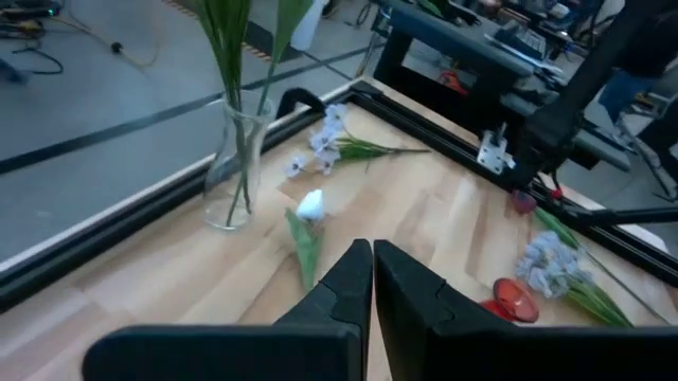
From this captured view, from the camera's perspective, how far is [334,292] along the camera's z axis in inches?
2.74

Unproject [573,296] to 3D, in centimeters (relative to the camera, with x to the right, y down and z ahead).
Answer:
(31.4, 14.0, 46.1)

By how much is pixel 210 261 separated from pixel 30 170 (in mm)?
1488

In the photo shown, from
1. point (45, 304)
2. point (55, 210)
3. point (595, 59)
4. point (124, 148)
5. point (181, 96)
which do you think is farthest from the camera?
point (181, 96)

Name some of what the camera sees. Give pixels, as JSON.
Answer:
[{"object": "clear glass vase", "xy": [235, 168]}]

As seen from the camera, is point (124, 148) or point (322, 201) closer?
point (322, 201)

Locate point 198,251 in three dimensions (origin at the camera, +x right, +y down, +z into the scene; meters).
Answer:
(-0.142, 0.057, 0.339)

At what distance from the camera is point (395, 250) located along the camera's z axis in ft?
0.32

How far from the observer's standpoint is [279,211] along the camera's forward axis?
41.8 centimetres

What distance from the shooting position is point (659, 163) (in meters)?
4.36

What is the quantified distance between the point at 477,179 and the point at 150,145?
1570 millimetres

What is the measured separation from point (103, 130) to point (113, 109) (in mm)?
195

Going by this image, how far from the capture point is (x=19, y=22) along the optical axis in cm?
200.1

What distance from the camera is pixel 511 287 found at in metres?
0.30

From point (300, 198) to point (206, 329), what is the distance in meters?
0.41

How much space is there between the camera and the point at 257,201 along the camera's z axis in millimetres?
417

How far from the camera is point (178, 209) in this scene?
14.50 inches

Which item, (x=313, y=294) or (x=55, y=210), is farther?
(x=55, y=210)
